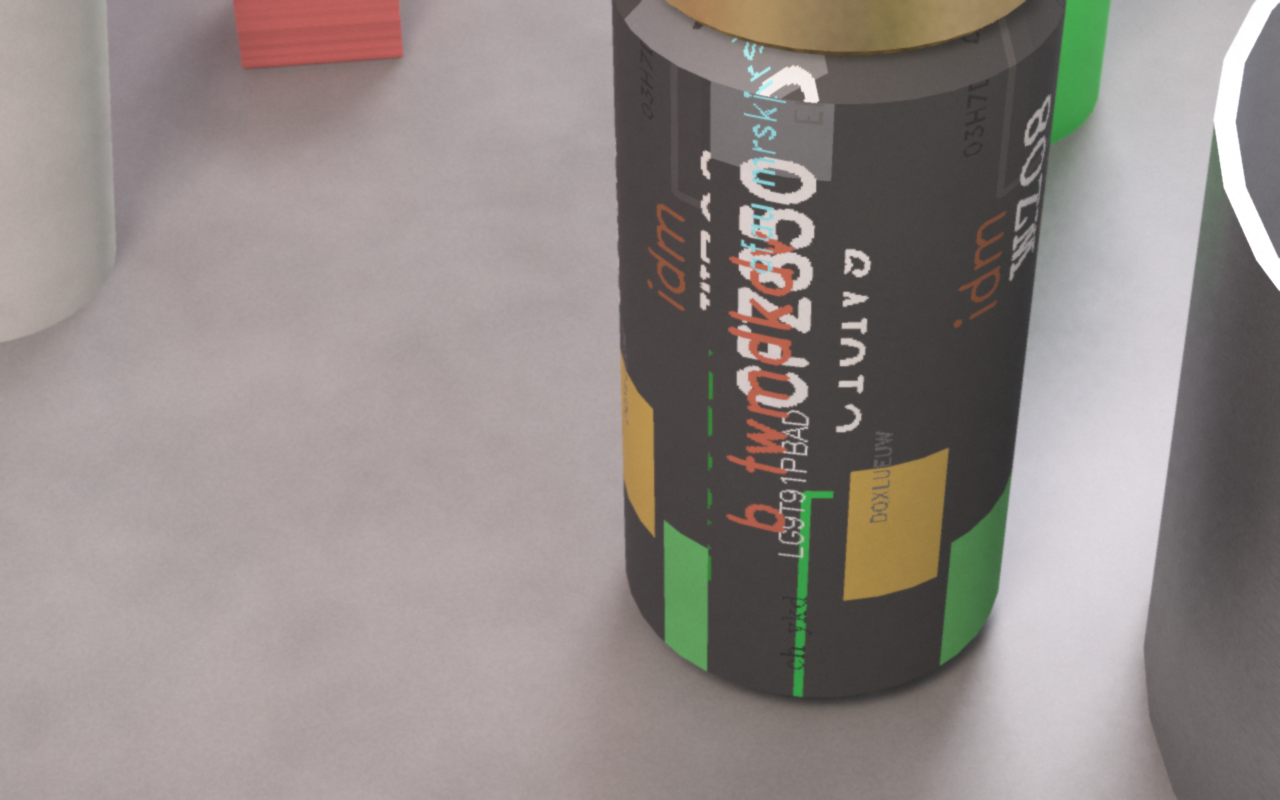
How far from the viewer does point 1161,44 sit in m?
0.599

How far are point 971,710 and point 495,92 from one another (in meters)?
0.219

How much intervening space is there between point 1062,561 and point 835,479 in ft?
0.277

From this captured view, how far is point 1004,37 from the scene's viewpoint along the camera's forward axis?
0.357 m

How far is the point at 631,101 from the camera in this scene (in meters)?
0.374

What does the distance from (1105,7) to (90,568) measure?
259mm

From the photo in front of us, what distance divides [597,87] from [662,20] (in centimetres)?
22.8

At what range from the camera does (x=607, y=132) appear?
57.4 centimetres

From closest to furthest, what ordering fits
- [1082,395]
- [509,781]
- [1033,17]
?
[1033,17], [509,781], [1082,395]

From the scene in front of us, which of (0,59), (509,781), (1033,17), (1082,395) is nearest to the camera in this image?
(1033,17)

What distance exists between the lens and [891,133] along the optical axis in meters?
0.353

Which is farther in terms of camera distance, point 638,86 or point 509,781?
point 509,781

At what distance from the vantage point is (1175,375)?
0.504 meters

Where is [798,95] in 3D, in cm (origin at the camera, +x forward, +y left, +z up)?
(35.0, -2.3, 4.3)

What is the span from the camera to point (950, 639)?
43.3 centimetres

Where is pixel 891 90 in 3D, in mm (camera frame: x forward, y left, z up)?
(350, -36, 44)

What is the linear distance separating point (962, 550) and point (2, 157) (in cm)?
20.6

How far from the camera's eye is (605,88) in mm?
588

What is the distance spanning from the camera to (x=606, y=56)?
598 millimetres

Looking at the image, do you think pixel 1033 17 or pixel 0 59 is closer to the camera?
pixel 1033 17

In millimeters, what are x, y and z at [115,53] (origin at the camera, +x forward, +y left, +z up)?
(602, 129, 85)

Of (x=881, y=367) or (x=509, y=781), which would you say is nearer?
(x=881, y=367)

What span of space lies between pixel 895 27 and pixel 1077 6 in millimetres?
213
